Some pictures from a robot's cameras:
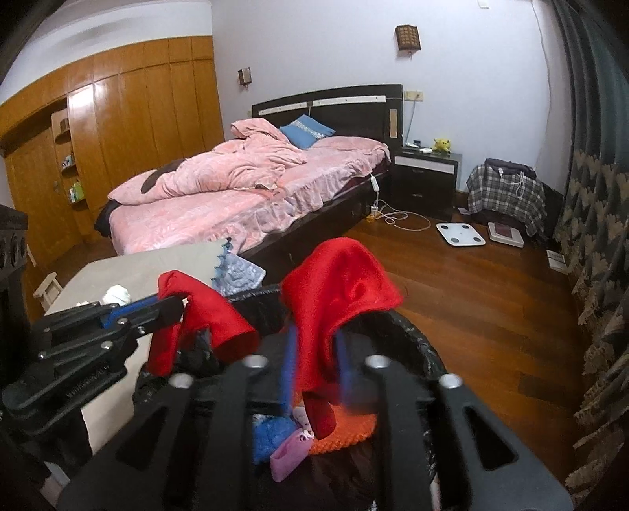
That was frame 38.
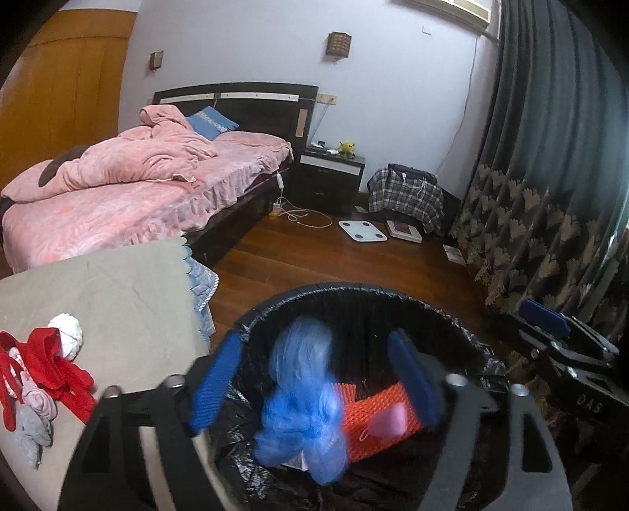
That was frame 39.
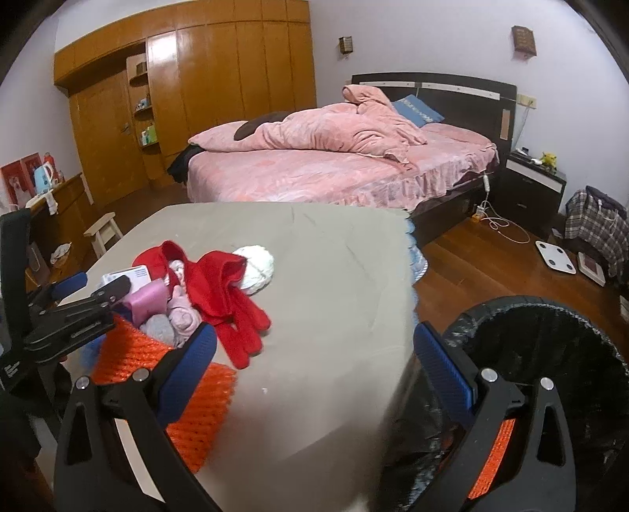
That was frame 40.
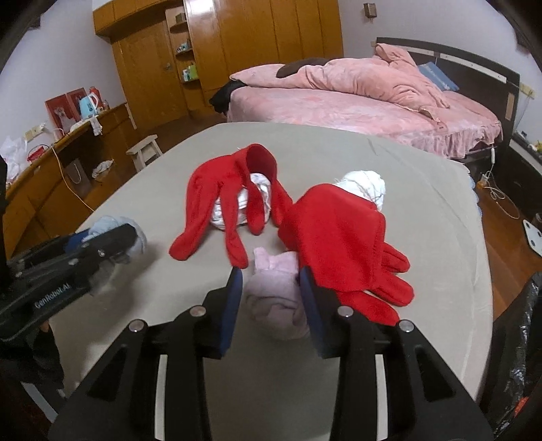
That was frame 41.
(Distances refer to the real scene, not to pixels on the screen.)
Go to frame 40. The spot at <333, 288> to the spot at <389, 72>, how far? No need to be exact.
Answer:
Looks like 2715 mm.
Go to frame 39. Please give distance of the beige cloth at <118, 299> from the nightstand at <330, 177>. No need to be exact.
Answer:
Around 1662 mm.
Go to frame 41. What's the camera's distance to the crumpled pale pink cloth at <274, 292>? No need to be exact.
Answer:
Approximately 110 mm.
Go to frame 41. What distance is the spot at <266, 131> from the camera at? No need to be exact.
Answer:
Depth: 386 mm.
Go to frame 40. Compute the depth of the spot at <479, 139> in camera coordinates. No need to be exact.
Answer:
Somewhere near 1319 mm.
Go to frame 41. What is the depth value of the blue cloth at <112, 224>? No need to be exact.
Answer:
It's about 131 mm away.
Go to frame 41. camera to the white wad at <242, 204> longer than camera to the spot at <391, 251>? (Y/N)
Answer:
Y.
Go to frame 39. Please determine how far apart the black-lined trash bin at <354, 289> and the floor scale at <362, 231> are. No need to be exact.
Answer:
Around 1424 mm.
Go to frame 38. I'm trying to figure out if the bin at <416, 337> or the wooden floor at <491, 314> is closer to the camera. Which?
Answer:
The bin sits closer.
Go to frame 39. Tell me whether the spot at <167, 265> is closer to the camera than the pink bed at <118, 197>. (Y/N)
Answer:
Y.
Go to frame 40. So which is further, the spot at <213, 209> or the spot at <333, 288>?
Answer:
Looks like the spot at <213, 209>.
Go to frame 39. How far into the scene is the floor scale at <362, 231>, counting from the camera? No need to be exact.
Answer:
Roughly 1701 mm from the viewpoint.
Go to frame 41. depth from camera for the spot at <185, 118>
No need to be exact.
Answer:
Maybe 2771 mm.
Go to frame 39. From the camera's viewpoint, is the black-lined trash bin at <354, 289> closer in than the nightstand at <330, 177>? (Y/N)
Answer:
Y.
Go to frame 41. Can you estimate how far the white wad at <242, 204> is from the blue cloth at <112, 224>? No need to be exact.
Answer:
I get 115 mm.
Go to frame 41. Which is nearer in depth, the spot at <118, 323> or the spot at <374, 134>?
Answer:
The spot at <118, 323> sits closer.
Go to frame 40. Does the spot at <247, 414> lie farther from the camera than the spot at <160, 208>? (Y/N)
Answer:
N.
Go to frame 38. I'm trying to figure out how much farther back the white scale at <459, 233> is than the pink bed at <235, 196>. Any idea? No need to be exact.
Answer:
It's 382 mm deeper.
